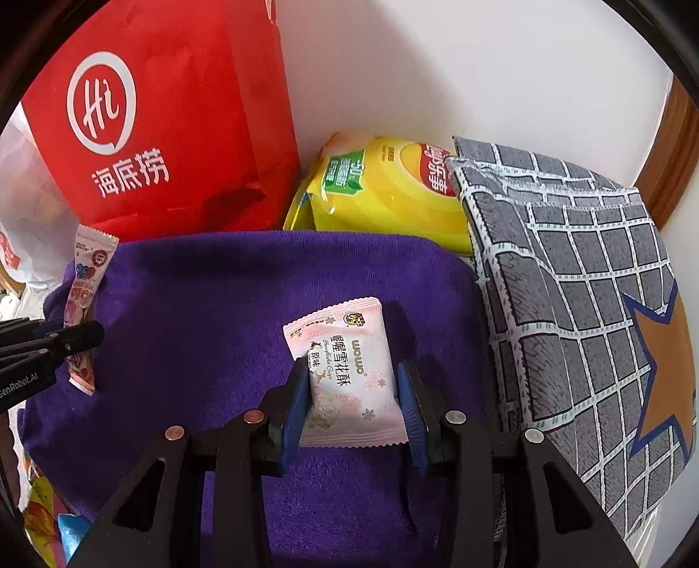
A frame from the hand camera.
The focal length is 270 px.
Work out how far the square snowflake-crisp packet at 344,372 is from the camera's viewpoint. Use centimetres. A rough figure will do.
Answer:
11cm
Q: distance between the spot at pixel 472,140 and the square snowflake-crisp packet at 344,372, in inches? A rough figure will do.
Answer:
8in
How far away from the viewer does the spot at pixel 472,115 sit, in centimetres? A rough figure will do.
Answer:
19cm
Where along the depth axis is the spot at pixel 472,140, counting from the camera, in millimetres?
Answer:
182mm
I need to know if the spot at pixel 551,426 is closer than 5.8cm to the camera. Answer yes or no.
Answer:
no
